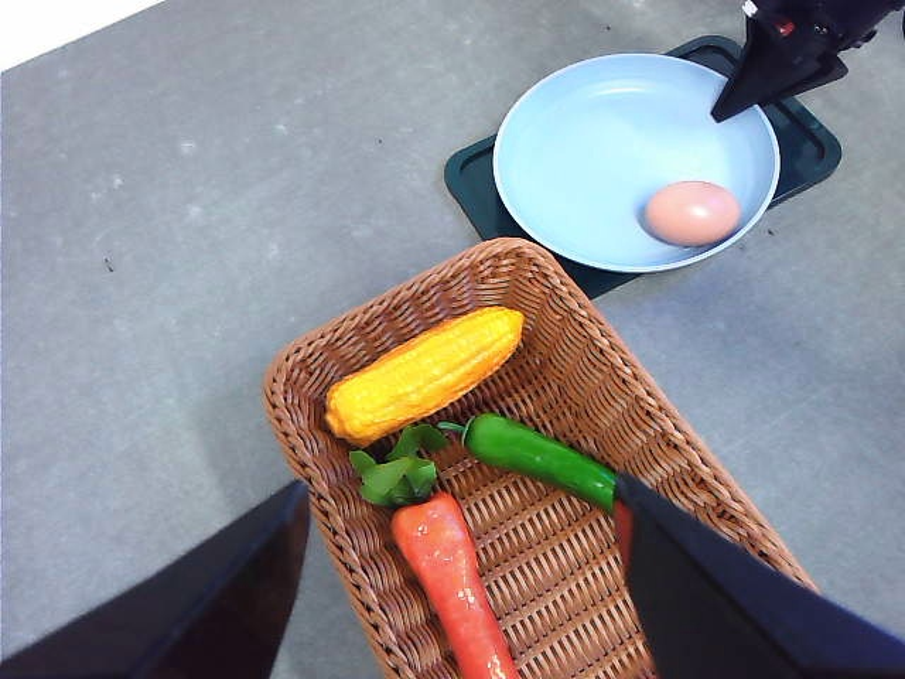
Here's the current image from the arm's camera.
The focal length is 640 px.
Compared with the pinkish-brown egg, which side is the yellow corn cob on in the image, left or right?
Left
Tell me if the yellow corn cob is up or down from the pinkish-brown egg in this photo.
Down
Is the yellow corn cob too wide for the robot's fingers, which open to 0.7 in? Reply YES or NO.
YES
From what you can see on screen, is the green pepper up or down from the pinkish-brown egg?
Down
